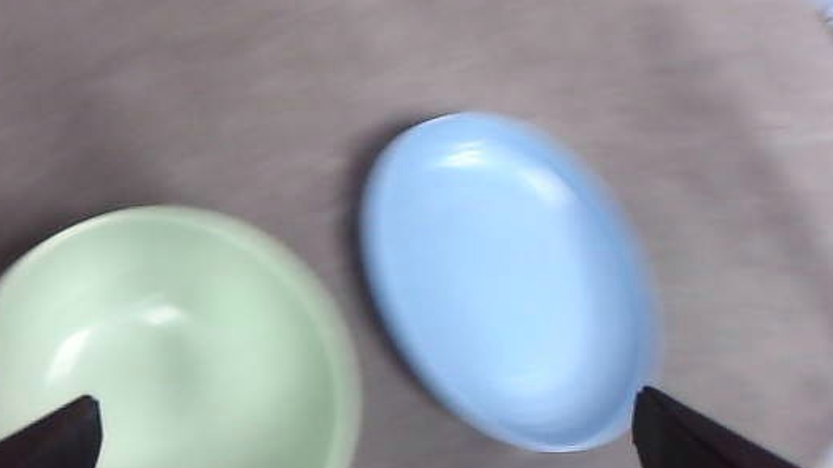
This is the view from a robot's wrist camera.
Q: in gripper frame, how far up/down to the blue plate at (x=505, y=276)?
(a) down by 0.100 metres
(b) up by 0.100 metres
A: (a)
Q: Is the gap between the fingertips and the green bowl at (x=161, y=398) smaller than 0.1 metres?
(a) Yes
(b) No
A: (b)
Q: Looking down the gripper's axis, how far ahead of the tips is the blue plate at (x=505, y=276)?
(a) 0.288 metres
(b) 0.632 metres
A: (a)
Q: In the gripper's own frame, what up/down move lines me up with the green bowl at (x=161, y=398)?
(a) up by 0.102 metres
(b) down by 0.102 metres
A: (b)
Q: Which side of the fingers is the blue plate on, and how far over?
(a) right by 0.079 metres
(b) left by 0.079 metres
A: (a)
